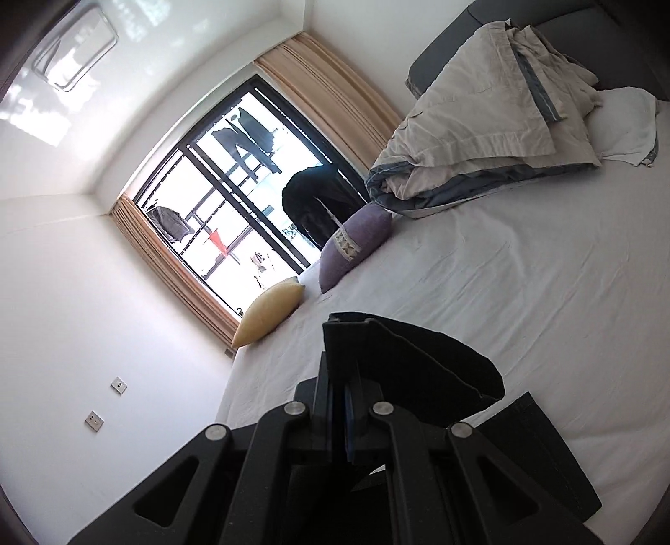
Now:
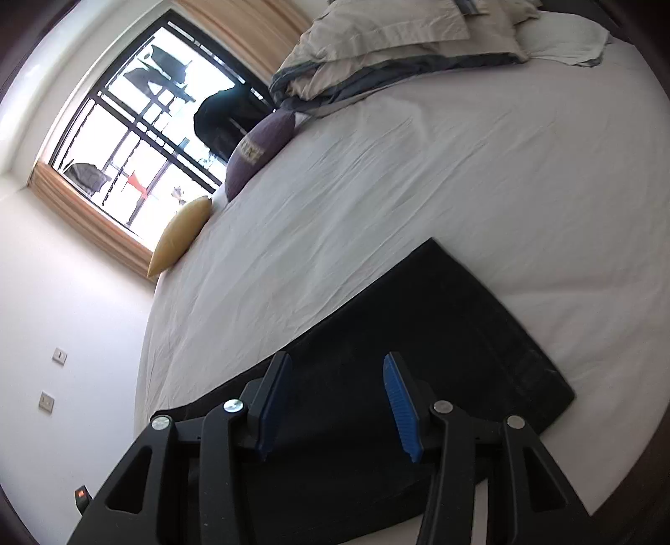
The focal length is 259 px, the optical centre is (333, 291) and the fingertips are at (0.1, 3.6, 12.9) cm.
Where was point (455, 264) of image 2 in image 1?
[542, 414]
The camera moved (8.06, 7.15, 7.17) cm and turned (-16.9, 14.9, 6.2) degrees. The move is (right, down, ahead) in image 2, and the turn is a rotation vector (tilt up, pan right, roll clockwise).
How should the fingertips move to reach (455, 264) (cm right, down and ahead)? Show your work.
In image 1: (542, 414)
Lens distortion: too large to triangulate
Estimated depth ~ 21.2 cm
Right of the camera ~ 11.0 cm
Down from the camera ~ -2.4 cm
Offset = (right, down, depth) - fingertips = (11.0, -2.4, 21.2) - (0.1, 3.6, 12.9) = (10.9, -6.0, 8.3) cm
If I closed now, would that point be between the fingertips? no
